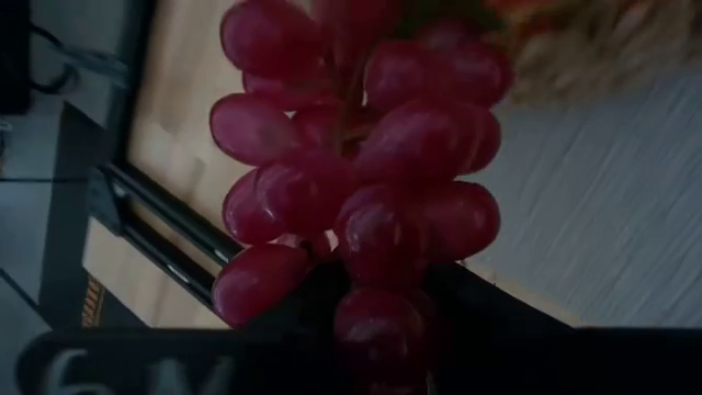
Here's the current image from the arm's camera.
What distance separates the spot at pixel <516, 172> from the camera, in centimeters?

24

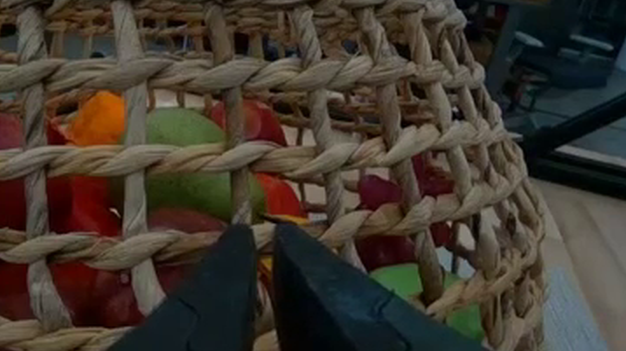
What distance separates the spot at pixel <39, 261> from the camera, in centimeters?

15

